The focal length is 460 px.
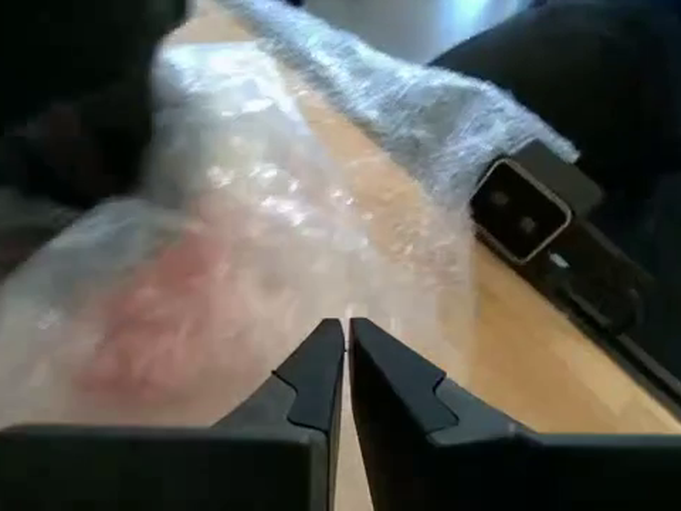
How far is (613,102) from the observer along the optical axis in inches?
20.88

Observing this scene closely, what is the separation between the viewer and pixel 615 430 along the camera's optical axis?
0.698ft

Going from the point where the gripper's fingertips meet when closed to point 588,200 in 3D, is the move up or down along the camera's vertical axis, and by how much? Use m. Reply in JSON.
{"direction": "up", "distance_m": 0.045}

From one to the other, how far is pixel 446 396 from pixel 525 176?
17.4 centimetres

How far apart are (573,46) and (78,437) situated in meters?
0.638

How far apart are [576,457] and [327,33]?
13.54 inches

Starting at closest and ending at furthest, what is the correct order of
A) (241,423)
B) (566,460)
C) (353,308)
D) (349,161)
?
(566,460) < (241,423) < (353,308) < (349,161)

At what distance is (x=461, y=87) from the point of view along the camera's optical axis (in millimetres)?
296

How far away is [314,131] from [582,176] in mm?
144

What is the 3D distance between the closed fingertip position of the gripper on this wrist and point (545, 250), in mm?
159

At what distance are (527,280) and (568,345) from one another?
3.7 centimetres

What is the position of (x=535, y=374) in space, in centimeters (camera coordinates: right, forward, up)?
(9.0, 22.0, -5.5)

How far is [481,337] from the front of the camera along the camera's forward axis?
22.5 centimetres

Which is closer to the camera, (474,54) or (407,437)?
(407,437)

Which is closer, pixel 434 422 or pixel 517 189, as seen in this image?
pixel 434 422

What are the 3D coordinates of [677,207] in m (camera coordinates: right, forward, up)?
(0.339, 0.490, 0.048)

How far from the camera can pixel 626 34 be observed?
533 mm

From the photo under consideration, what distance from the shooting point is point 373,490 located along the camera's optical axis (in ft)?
0.271

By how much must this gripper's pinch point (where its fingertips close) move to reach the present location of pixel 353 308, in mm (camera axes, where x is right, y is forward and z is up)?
(5, 99, -4)

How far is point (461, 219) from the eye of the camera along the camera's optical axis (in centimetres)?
25.3

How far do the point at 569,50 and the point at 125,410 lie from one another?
58.9 cm

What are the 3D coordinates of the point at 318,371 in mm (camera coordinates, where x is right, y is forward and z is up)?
(-4, 75, -19)

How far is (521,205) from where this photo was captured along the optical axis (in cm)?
22.5

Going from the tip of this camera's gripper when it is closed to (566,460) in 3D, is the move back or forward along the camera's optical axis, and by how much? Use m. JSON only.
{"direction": "back", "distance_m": 0.073}

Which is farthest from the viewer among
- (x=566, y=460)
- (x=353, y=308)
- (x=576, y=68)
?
(x=576, y=68)

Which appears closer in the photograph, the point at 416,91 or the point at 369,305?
the point at 369,305

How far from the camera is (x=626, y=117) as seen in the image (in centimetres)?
53.0
